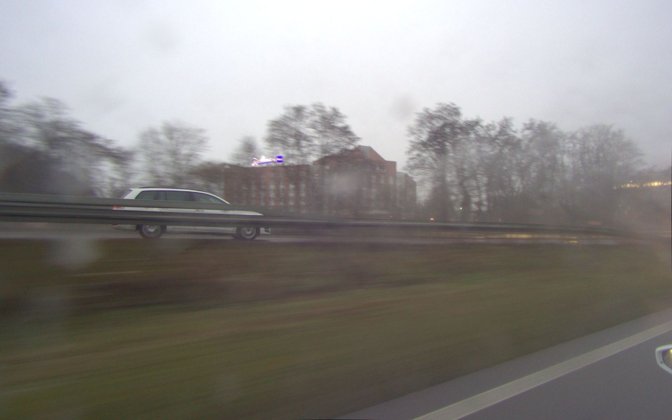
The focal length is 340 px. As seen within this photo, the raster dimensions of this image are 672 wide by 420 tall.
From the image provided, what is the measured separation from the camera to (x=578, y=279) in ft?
26.7

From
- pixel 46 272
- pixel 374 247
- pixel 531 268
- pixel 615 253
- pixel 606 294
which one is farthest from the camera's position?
pixel 615 253

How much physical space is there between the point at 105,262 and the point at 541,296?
8.15 meters

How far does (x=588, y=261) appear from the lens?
12213 millimetres

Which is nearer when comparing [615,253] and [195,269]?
[195,269]

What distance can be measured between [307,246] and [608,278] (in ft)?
24.6

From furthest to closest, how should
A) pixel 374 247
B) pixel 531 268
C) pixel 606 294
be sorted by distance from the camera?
pixel 531 268 > pixel 374 247 > pixel 606 294

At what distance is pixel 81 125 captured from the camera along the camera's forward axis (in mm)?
34199

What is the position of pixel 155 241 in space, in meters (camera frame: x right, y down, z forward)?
(-3.86, 0.59, 7.26)

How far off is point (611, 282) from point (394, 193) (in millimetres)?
49680

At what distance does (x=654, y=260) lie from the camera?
12233 mm

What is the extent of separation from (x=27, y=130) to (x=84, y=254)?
35902 millimetres

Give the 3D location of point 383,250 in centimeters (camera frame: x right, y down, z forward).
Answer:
(124, 101, 942)

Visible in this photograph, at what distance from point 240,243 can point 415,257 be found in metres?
4.67

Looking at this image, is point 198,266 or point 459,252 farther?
point 459,252

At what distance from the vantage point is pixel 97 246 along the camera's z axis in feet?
21.9

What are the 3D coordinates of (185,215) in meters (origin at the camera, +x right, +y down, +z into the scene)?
(-3.54, 0.06, 7.97)

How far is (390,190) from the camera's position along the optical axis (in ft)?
195

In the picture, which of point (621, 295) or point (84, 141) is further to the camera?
point (84, 141)

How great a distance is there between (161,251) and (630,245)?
1868 centimetres

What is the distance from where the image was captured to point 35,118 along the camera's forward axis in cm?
3910

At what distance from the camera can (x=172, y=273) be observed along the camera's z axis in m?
6.48

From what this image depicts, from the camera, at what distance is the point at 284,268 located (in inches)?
287
